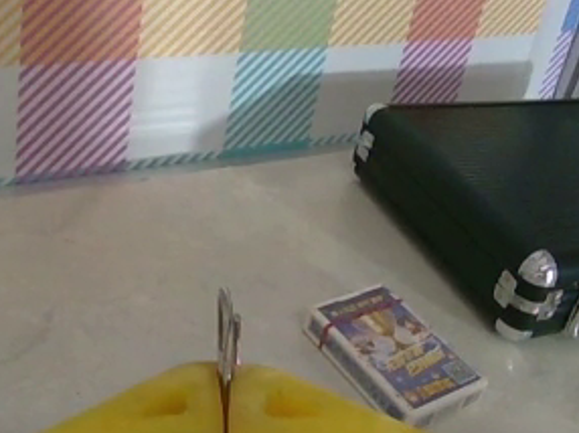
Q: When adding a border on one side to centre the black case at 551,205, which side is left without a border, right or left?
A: left
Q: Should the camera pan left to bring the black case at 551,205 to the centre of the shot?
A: no
